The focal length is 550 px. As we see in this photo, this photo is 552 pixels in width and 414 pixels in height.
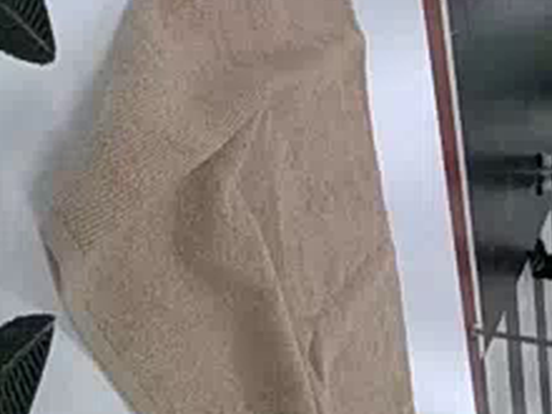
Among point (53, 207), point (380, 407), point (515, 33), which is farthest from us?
point (515, 33)

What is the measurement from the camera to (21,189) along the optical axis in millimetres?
241

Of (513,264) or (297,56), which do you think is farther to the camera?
(513,264)

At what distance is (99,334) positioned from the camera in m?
0.266

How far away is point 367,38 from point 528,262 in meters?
4.706

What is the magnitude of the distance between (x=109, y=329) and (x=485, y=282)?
148.68 inches

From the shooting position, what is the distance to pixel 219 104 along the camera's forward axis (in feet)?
0.998

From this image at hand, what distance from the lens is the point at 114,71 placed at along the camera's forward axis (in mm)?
271

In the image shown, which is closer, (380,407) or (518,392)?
(380,407)

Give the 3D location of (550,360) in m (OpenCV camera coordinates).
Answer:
(2.746, 1.529, 5.522)

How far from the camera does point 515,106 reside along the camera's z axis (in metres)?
4.282

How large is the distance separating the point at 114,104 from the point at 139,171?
0.116 ft

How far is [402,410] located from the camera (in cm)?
54.5

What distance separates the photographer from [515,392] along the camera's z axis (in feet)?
14.470

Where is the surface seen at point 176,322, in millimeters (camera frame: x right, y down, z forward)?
(-55, 64, 304)

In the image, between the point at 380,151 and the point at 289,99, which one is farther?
the point at 380,151

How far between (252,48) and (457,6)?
313.6 cm

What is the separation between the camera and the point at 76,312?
0.256 m

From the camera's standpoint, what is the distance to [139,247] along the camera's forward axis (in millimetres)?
280

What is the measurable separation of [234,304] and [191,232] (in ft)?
0.184

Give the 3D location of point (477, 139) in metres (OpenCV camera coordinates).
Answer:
(1.293, -0.437, 3.496)

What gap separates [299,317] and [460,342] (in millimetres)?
390

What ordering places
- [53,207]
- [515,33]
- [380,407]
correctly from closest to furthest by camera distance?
1. [53,207]
2. [380,407]
3. [515,33]
